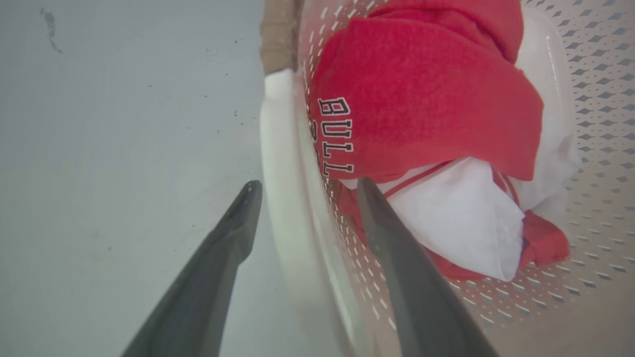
Between the spot at pixel [134, 34] and the spot at pixel [340, 88], which is further from where the shot was taken?
spot at pixel [134, 34]
Which object, the spot at pixel [534, 39] or the spot at pixel [517, 110], has more distance to the camera?
spot at pixel [534, 39]
Give me the depth of the spot at pixel [250, 142]. Answer in centimetres.
25.0
How far away from the viewer does the spot at pixel [232, 45] sit? Answer in centimetres.
23.6
From where this photo was taken, how far away is the spot at pixel [63, 180]? Answer in centimetres.
25.0
How far is it from the spot at pixel [63, 180] over to the spot at pixel [517, 110]? Answer in centimetres.
41.3
